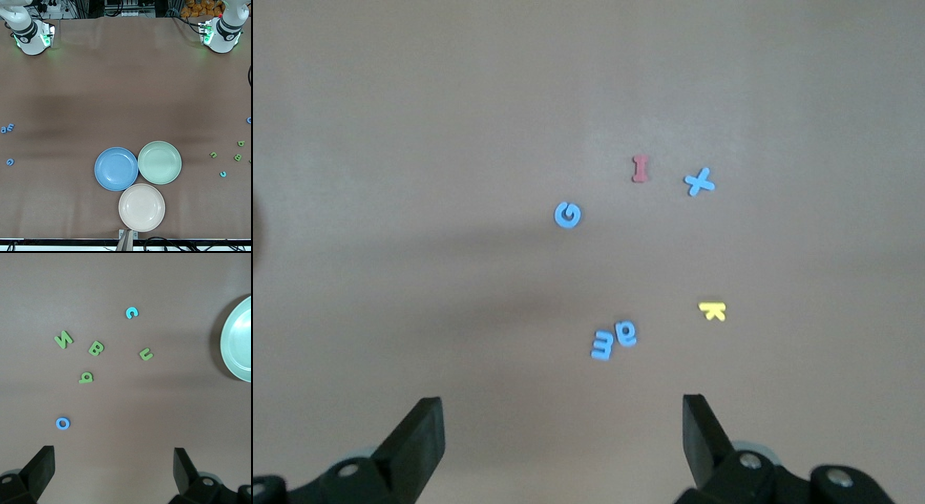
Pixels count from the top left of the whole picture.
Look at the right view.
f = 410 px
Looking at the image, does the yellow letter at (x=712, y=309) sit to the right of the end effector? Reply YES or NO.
YES
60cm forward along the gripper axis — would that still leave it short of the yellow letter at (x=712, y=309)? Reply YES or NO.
NO
